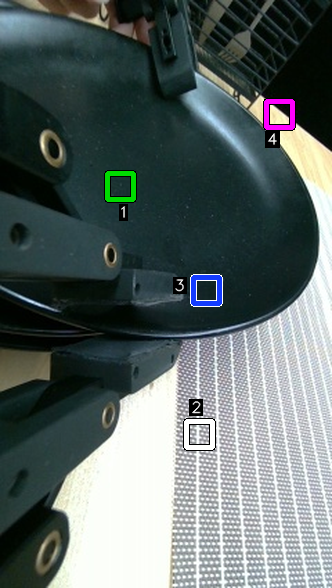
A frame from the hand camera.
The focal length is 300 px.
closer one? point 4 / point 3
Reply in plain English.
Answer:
Point 3 sits closer.
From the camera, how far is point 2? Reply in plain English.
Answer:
151 millimeters, roughly.
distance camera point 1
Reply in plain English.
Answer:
Roughly 173 millimeters.
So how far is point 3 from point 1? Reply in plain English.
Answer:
Roughly 80 millimeters.
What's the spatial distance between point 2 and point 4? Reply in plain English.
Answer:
Straight line: 551 millimeters.
